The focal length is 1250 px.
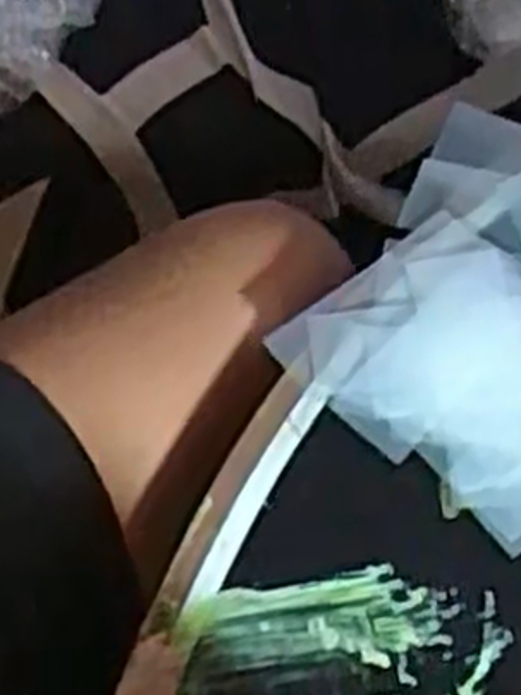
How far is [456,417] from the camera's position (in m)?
0.504

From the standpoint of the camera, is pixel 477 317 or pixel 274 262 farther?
pixel 274 262

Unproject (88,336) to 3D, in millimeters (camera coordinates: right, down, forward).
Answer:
(-73, -5, 547)

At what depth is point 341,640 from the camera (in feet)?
1.532

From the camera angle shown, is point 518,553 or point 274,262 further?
point 274,262

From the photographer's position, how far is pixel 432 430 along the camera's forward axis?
0.504 m

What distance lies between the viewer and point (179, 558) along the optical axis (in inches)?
19.05

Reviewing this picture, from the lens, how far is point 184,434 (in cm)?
51.8

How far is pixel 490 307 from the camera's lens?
0.526 metres

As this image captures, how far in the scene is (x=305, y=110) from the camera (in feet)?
3.084

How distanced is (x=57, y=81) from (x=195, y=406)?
1.673ft

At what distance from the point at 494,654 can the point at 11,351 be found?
236 mm

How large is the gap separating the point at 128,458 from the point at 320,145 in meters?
0.489

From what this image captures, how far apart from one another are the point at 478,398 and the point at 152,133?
53.0cm

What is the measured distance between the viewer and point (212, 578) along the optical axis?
1.572 feet

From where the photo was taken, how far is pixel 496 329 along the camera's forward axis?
521 millimetres

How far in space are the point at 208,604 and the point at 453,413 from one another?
0.400 feet

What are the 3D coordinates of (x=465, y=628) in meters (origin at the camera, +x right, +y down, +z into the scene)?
(0.076, 0.104, 0.466)

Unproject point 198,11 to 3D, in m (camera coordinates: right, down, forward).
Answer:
(-0.050, -0.274, 1.012)

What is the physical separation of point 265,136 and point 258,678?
56.9 centimetres
